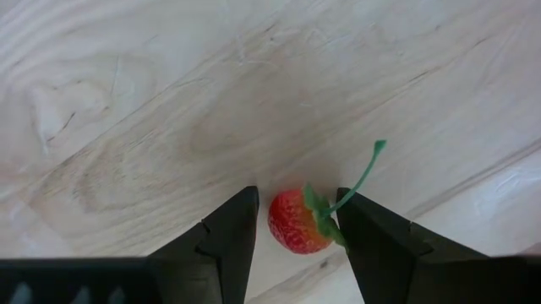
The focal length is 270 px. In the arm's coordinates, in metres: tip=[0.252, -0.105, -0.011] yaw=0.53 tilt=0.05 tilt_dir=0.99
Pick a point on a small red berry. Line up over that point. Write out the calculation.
Small red berry: at (296, 221)
Where the gripper would land: (298, 202)
Error right in the image: about -0.002 m
Error up in the image: about -0.003 m
Image right, in the arm's axes = (cos(yaw), sin(yaw)) = (cos(0.53), sin(0.53)) = (0.863, 0.506)
Image up, in the arm's axes = (-sin(yaw), cos(yaw)) = (-0.506, 0.863)
Move = error right * image right + error up * image up = -0.002 * (0.863, 0.506) + (-0.003) * (-0.506, 0.863) = (0.000, -0.004) m
New position = tip + move = (0.252, -0.105) + (0.000, -0.004) = (0.252, -0.109) m
Length of the move = sqrt(0.000^2 + (-0.004)^2) = 0.004 m
Lined up to begin with (within 0.02 m)? 0.004 < 0.02, so yes
